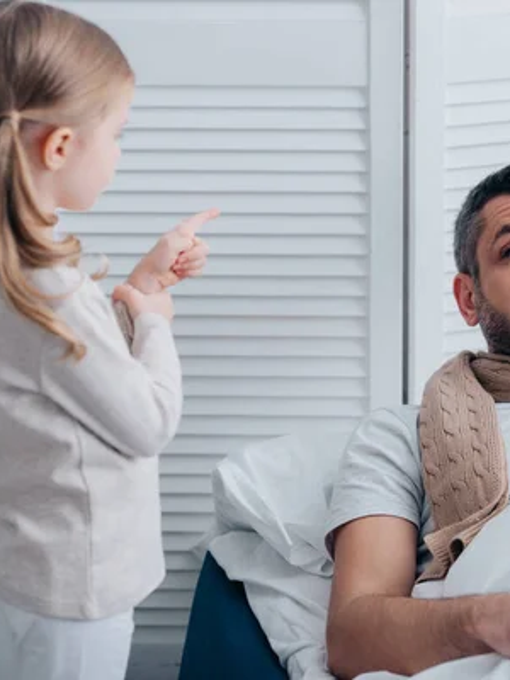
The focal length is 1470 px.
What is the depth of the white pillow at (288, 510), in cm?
205.1
